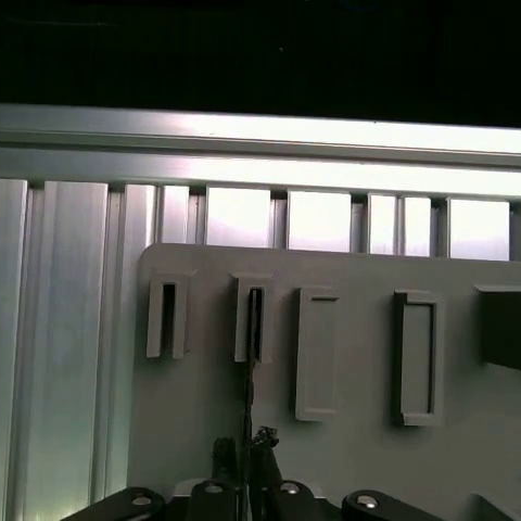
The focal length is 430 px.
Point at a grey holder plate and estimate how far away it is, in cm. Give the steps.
Position in the image: (384, 396)
Edge pixels: (341, 498), (355, 255)
Apparent size = sqrt((355 - 341)^2 + (498 - 255)^2) = 243 px
Real size ≈ 11.3 cm
Distance from the camera = focal length * real size / apparent size = 430 * 11.3 / 243 = 20.0 cm
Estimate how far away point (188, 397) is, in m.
0.199
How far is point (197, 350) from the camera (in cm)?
19.9
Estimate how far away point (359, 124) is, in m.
0.209
